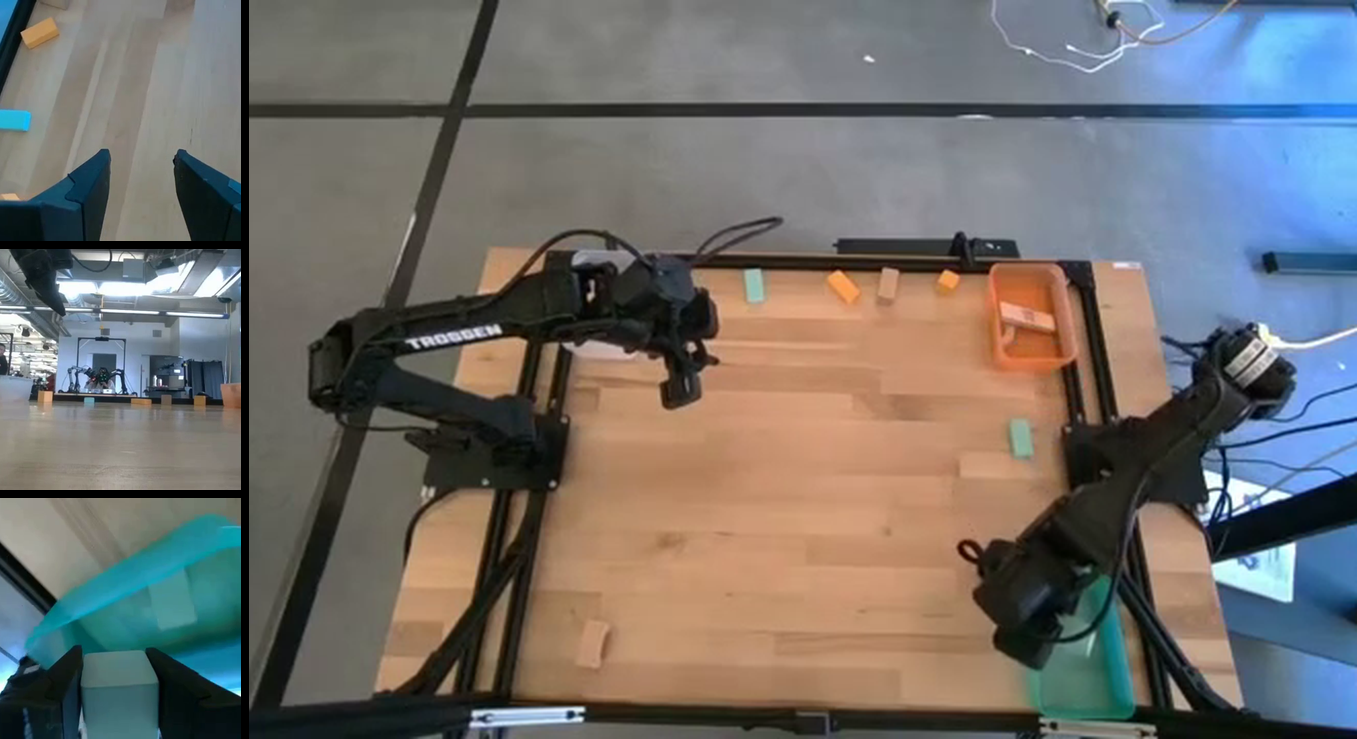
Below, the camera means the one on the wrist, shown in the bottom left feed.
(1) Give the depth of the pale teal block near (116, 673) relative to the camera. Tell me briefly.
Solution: Somewhere near 0.083 metres.
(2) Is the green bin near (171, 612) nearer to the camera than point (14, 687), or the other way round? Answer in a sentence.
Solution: The green bin near (171, 612) is in front.
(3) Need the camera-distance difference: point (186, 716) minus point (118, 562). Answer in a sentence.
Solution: I'd say -0.133 metres.
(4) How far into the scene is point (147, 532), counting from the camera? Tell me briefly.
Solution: Maybe 0.181 metres.
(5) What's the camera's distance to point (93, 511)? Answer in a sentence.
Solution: The camera is 0.175 metres from point (93, 511).
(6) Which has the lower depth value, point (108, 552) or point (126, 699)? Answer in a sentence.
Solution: That's point (126, 699).
